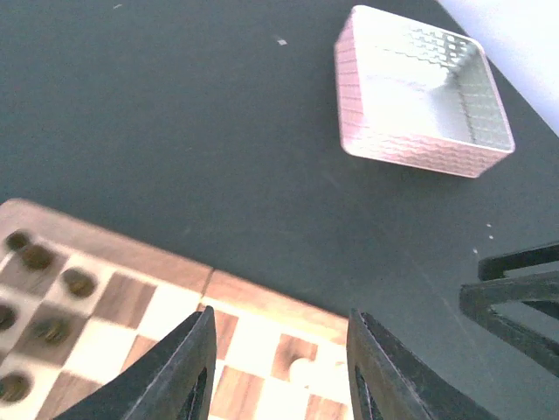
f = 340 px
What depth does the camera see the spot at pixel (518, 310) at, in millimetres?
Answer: 326 mm
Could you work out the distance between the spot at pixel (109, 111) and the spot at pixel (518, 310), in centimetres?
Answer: 42.2 cm
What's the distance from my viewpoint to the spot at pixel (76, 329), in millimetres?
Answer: 204 mm
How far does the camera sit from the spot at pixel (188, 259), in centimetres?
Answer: 26.4 cm
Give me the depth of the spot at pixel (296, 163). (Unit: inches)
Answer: 13.0 in
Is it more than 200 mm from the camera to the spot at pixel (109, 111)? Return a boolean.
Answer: true
